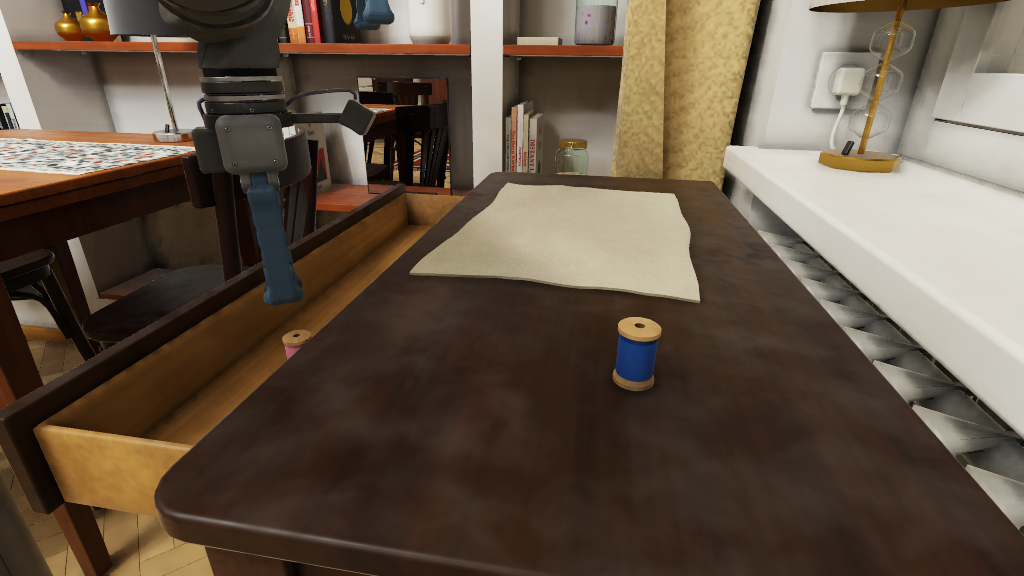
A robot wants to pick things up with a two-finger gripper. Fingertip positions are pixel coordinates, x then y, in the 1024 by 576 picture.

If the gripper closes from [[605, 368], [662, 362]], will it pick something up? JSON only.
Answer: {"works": true}

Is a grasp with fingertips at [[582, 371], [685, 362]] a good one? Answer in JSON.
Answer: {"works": true}

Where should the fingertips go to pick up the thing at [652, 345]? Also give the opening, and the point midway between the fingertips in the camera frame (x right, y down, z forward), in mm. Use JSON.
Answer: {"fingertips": [[597, 360], [672, 372]], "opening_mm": 50, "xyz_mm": [83, 53, 350]}

